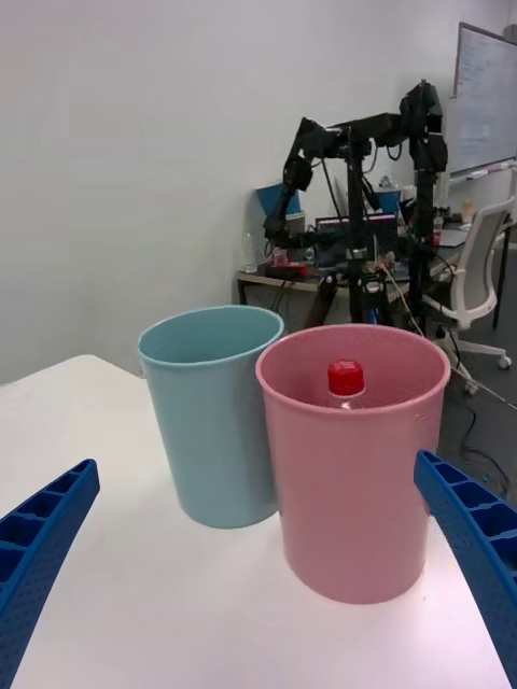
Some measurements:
<question>closer to camera: the point at (433, 397) or the point at (284, 78)?</question>
<answer>the point at (433, 397)</answer>
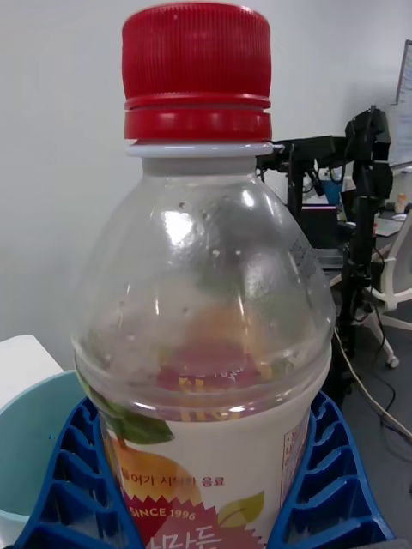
<question>closer to camera: the point at (78, 227) or the point at (382, 159)?</question>
<answer>the point at (382, 159)</answer>
